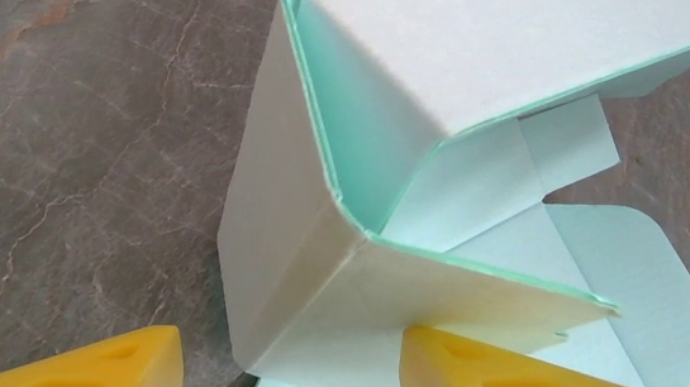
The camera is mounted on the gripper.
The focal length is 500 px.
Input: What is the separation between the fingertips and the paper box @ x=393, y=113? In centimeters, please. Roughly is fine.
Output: about 5 cm
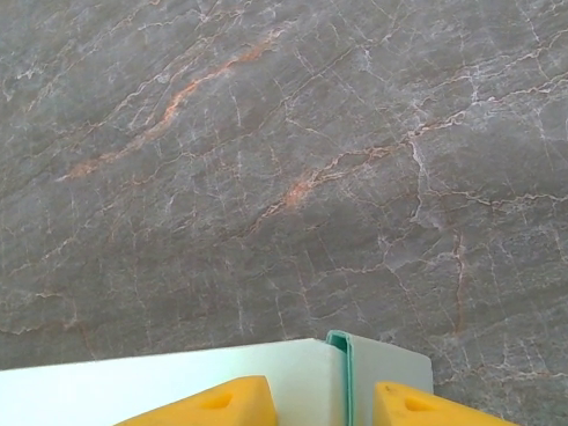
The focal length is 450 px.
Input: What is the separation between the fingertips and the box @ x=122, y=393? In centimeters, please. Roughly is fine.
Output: about 5 cm
